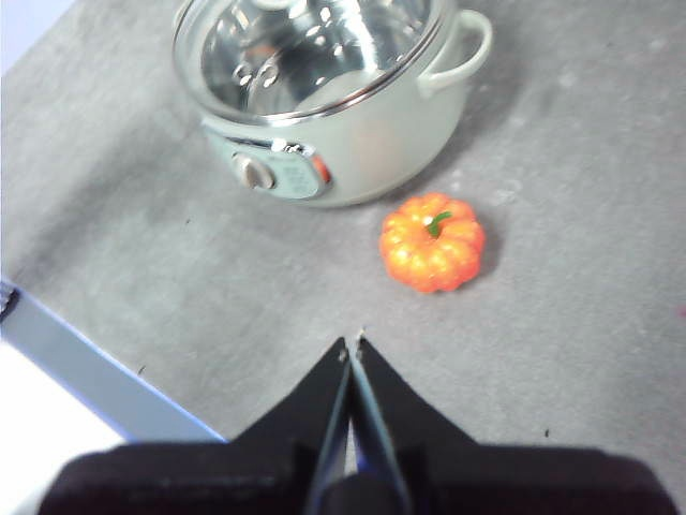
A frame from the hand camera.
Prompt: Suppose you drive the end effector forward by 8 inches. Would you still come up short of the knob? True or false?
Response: true

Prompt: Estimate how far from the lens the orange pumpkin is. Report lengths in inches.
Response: Approximately 14.7 inches.

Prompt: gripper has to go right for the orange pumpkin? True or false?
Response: true

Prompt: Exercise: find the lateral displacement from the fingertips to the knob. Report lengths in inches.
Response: Around 3.2 inches left.

